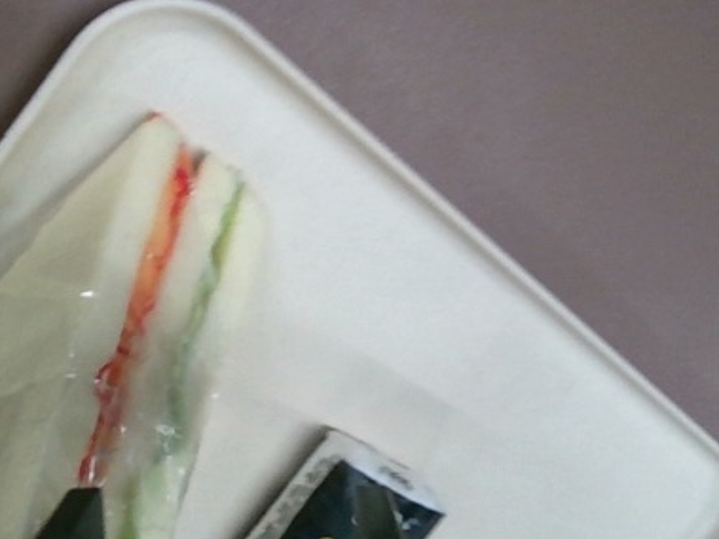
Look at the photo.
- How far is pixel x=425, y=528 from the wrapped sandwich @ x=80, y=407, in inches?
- 6.1 inches
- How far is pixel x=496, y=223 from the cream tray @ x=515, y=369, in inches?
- 2.5 inches
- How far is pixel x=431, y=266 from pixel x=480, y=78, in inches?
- 2.7 inches
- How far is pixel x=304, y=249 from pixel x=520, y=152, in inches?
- 3.4 inches
